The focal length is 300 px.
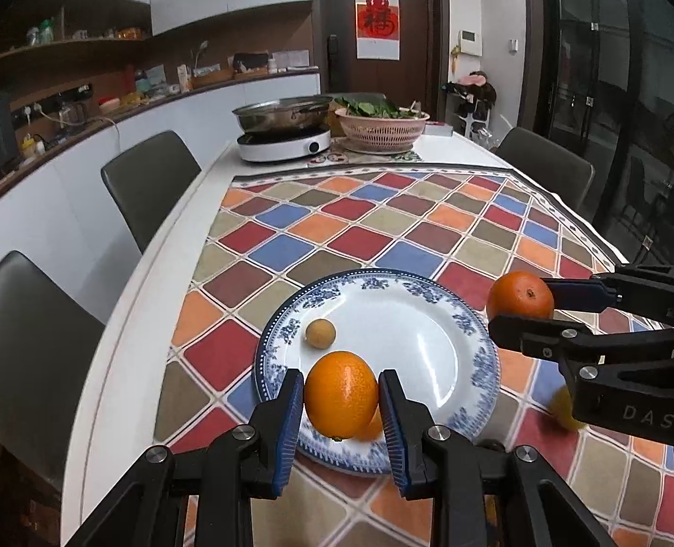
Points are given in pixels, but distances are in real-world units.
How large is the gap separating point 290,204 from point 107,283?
84.8 centimetres

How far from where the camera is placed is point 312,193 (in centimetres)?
54.3

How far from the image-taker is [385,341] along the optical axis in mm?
273

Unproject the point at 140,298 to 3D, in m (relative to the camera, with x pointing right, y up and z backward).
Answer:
(-0.269, -0.028, -0.342)

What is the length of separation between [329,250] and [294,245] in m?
0.051

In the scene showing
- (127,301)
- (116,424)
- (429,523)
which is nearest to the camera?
(429,523)

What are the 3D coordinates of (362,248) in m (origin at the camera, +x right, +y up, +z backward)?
(0.033, 0.033, -0.395)

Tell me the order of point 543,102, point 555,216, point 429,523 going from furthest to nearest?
1. point 543,102
2. point 555,216
3. point 429,523

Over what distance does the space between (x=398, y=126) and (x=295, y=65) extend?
1538 mm

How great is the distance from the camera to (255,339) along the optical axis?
28.4 centimetres

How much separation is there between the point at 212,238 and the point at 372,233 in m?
0.248

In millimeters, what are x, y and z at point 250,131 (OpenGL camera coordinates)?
(-220, 371, -681)

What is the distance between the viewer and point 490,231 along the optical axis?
429 mm

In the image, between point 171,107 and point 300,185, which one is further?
point 171,107

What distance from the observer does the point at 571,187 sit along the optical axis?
573 millimetres

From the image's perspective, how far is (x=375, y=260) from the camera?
0.373 m

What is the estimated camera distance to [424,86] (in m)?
1.994

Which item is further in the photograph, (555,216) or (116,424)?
(555,216)

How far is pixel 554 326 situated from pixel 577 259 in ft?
1.378

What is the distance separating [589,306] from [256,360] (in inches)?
9.99

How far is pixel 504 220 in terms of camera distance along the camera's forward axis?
460mm

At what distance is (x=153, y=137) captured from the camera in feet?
2.329

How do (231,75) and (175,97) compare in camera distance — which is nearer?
(175,97)
